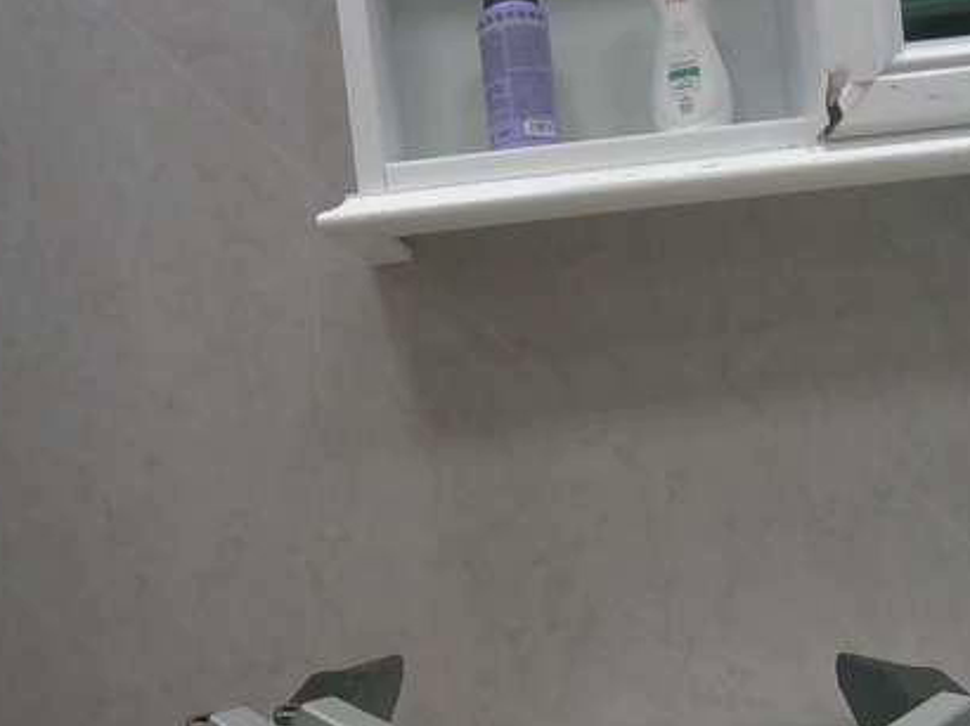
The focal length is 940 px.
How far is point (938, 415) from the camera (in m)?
0.654
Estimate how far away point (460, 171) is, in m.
0.529
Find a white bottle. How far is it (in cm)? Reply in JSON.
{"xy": [694, 91], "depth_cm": 56.2}
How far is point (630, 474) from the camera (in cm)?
66.1
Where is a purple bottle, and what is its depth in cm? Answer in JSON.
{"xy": [514, 22], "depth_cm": 56.2}
